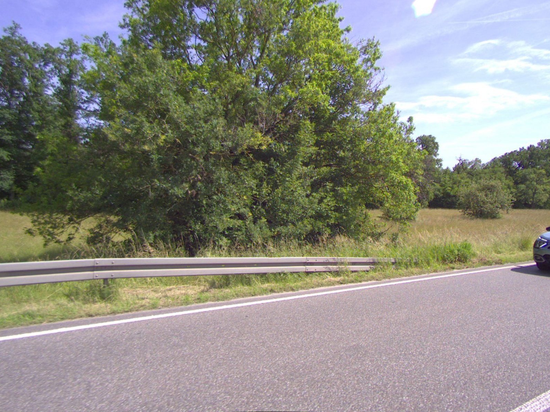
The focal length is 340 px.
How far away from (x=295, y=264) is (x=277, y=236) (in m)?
5.33

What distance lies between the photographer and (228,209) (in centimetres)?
1090

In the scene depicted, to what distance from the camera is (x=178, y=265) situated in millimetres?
5903

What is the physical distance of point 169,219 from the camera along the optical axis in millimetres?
11187

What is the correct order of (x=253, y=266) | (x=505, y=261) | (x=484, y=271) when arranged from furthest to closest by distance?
(x=505, y=261), (x=484, y=271), (x=253, y=266)

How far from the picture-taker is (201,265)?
6.11m

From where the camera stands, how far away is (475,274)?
26.8ft

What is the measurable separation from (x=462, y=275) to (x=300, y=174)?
6801mm

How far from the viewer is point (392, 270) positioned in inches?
321

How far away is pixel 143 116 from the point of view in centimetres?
787

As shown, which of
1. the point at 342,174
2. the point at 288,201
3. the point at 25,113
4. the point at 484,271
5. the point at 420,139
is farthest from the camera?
the point at 420,139

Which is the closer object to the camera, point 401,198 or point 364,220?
point 401,198

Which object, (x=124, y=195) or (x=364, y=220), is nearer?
(x=124, y=195)

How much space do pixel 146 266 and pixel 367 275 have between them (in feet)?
15.5

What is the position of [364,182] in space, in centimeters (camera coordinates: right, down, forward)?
(430, -107, 1625)

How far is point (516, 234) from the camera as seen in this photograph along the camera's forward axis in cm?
1485

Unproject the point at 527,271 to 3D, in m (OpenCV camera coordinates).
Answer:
(6.47, 1.61, 8.64)

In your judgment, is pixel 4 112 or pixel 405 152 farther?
pixel 4 112

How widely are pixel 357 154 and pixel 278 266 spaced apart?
31.2 ft

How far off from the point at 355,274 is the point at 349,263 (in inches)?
15.6

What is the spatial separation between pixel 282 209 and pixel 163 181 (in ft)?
16.7

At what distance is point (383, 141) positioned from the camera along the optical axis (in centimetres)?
1407

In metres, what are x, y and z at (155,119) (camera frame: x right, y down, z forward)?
(-3.19, -2.21, 9.07)
